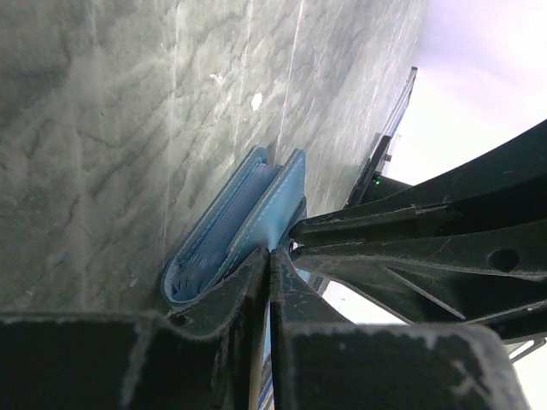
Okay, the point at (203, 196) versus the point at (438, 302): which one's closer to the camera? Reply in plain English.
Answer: Measured from the camera, the closer of the point at (203, 196) and the point at (438, 302) is the point at (203, 196).
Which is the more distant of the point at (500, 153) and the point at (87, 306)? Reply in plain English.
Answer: Between the point at (500, 153) and the point at (87, 306), the one lying at greater depth is the point at (500, 153).
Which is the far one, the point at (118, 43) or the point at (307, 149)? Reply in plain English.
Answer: Out of the point at (118, 43) and the point at (307, 149), the one further from the camera is the point at (307, 149).
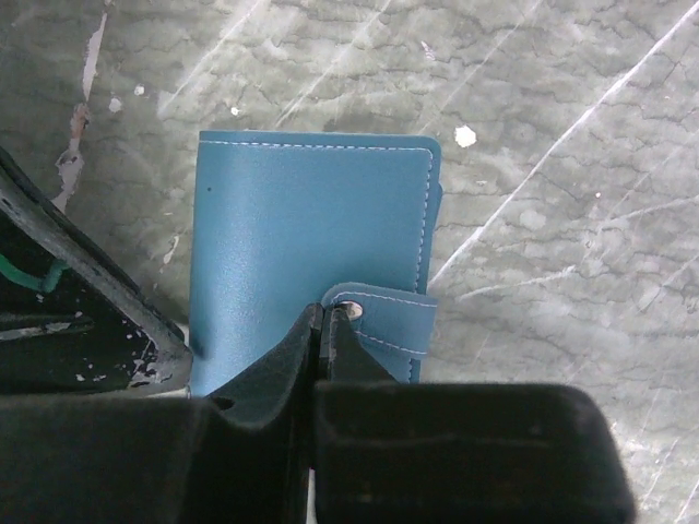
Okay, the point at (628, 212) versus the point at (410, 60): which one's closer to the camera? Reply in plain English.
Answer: Measured from the camera, the closer of the point at (628, 212) and the point at (410, 60) is the point at (410, 60).
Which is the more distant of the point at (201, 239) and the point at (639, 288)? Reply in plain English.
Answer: Between the point at (201, 239) and the point at (639, 288), the one lying at greater depth is the point at (639, 288).
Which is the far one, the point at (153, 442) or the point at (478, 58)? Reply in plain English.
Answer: Out of the point at (153, 442) and the point at (478, 58), the one further from the camera is the point at (478, 58).
